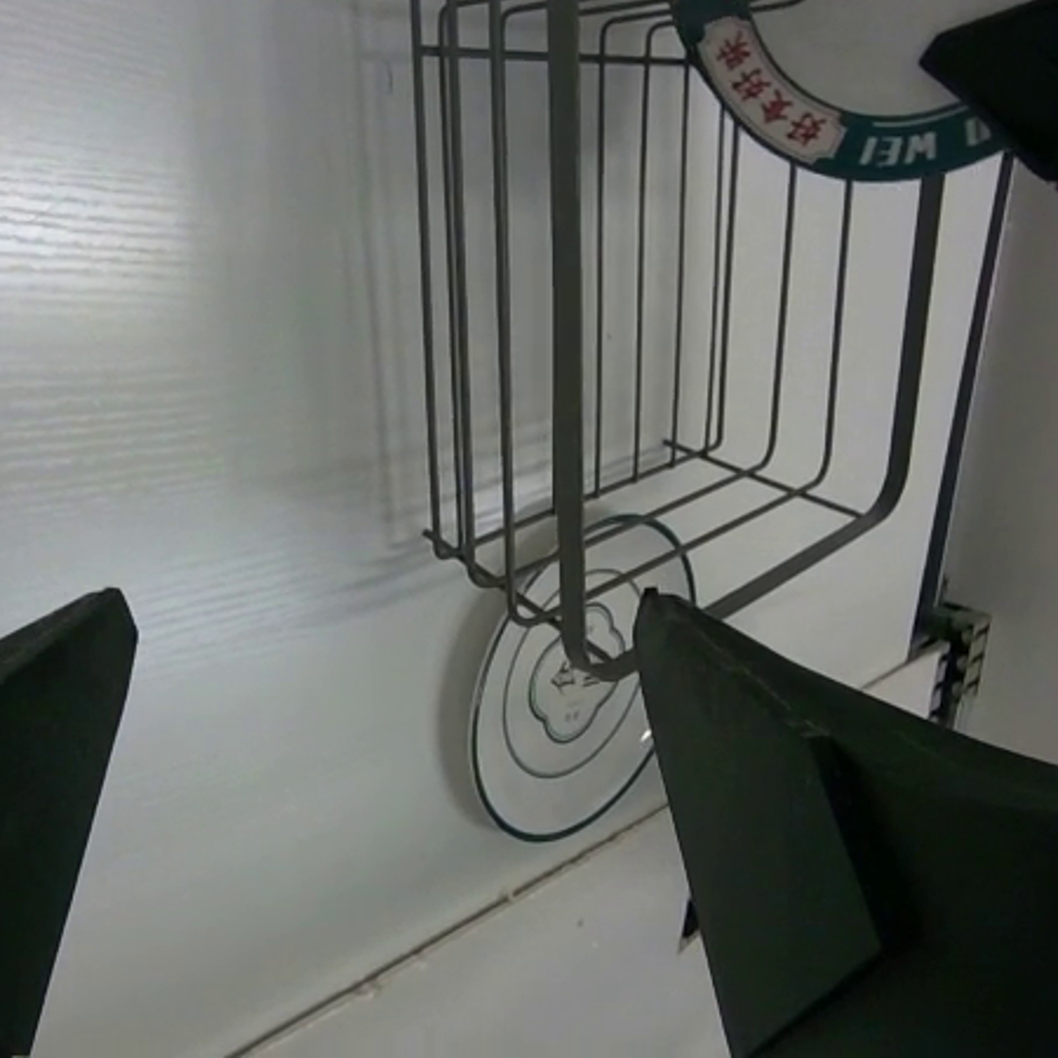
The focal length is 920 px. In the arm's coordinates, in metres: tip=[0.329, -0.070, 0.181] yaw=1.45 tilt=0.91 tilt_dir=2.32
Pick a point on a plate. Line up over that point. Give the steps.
Plate: at (560, 739)
Going straight down, the gripper lands at: (25, 460)
Gap right in the picture ≈ 0.268 m
Gap up in the picture ≈ -0.189 m
Picture right, in the arm's axes = (cos(yaw), sin(yaw)) = (cos(1.45), sin(1.45)) = (0.121, 0.993)
Picture up, in the arm's axes = (-sin(yaw), cos(yaw)) = (-0.993, 0.121)
Move = gap right × picture right + gap up × picture up = 0.268 × (0.121, 0.993) + (-0.189) × (-0.993, 0.121) = (0.220, 0.243) m
Goal = tip + move = (0.329, -0.070) + (0.220, 0.243) = (0.549, 0.173) m
Length of the move = √(0.220² + 0.243²) = 0.328 m
Lined up before moving (within 0.02 m)? 0.328 ≥ 0.02, so no
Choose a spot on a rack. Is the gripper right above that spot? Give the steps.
Rack: at (654, 295)
Going straight down, the gripper lands at: (25, 460)
Gap right in the picture ≈ 0.313 m
Gap up in the picture ≈ 0.047 m
Picture right, in the arm's axes = (cos(yaw), sin(yaw)) = (cos(1.45), sin(1.45)) = (0.121, 0.993)
Picture up, in the arm's axes = (-sin(yaw), cos(yaw)) = (-0.993, 0.121)
Move = gap right × picture right + gap up × picture up = 0.313 × (0.121, 0.993) + 0.047 × (-0.993, 0.121) = (-0.009, 0.316) m
Goal = tip + move = (0.329, -0.070) + (-0.009, 0.316) = (0.320, 0.246) m
Length of the move = √((-0.009)² + 0.316²) = 0.316 m
Lined up (within 0.02 m)? 0.316 ≥ 0.02, so no
